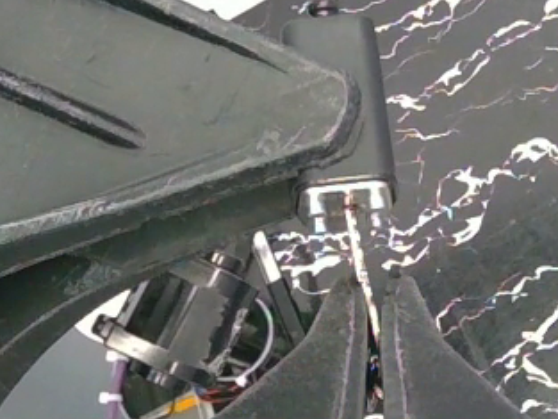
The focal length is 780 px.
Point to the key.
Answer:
(355, 243)

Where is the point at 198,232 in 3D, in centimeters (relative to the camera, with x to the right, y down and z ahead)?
(-1.5, 0.4, 15.4)

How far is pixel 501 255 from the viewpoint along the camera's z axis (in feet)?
1.709

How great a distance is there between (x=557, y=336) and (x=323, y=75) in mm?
417

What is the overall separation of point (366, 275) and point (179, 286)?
1.052 feet

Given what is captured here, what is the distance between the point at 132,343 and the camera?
443mm

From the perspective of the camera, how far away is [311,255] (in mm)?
580

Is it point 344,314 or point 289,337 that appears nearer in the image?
point 344,314

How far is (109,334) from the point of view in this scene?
0.444 m

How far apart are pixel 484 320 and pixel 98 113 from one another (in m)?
0.425

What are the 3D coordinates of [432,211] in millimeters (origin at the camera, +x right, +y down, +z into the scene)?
(112, 1, 552)

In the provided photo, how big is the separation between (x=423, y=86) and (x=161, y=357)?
290 mm

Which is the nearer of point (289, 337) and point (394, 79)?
point (289, 337)

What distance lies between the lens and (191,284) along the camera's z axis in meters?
0.453

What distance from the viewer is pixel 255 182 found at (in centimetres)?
12.7

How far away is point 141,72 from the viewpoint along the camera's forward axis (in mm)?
131

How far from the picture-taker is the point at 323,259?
1.878ft
